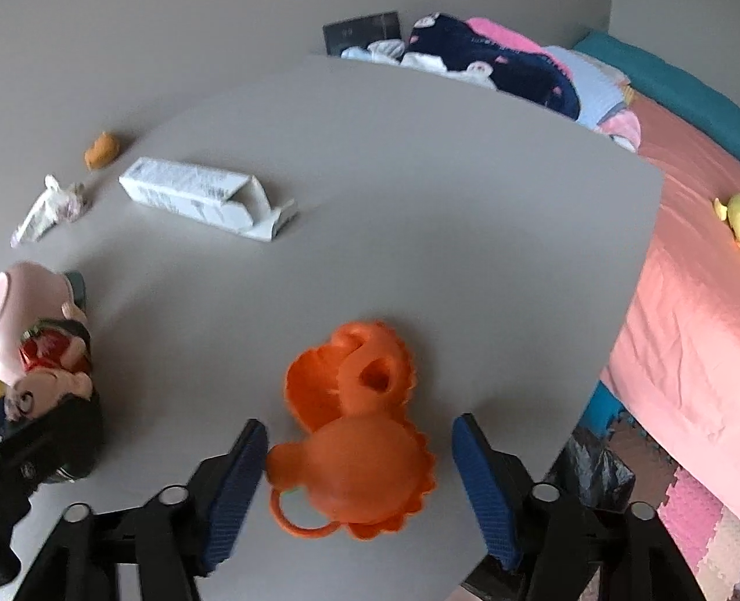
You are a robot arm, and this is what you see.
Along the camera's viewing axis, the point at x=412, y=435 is 10.3 centimetres out.
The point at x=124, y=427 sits 12.4 centimetres from the camera.
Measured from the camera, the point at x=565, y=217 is 17.4 centimetres away.
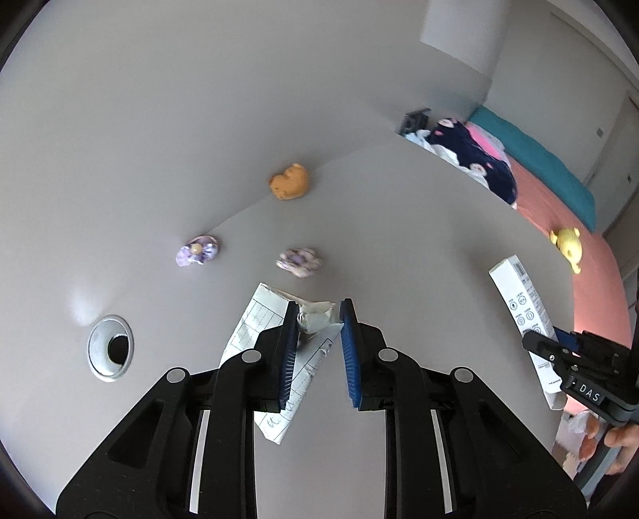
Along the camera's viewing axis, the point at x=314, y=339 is 12.3 centimetres out.
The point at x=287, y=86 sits 17.0 centimetres from the camera.
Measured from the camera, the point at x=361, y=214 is 25.9 centimetres away.
